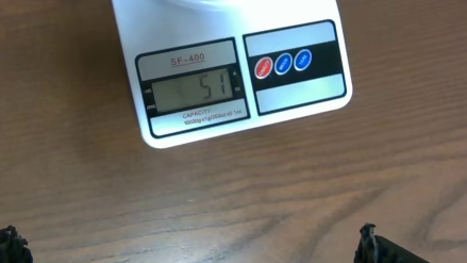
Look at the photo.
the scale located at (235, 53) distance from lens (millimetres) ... 229
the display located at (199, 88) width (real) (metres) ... 0.020
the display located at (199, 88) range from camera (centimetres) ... 22.6
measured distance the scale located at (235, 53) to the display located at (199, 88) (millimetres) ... 34
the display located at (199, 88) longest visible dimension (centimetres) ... 5.0
